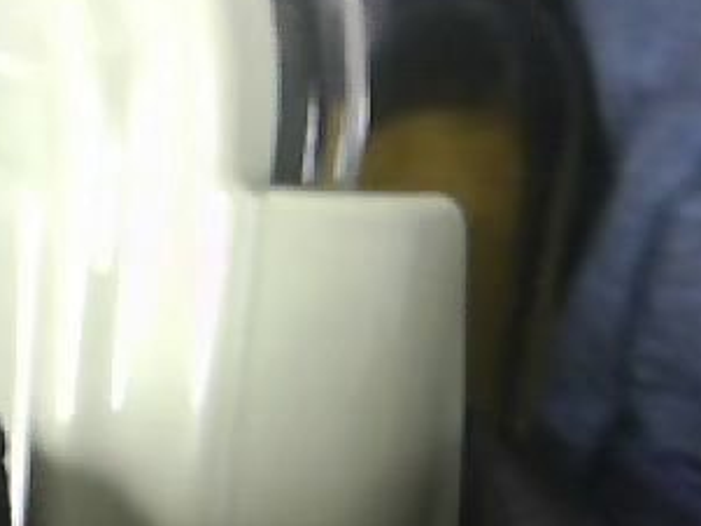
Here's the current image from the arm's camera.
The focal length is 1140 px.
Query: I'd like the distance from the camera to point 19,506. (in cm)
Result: Depth: 11.4cm.
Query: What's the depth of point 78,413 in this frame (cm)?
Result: Looks like 10.6cm.
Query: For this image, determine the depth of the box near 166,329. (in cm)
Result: 10.0cm, roughly.
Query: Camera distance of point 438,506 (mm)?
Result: About 109mm from the camera.
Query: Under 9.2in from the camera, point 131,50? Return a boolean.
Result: True
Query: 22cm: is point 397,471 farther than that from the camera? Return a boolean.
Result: False
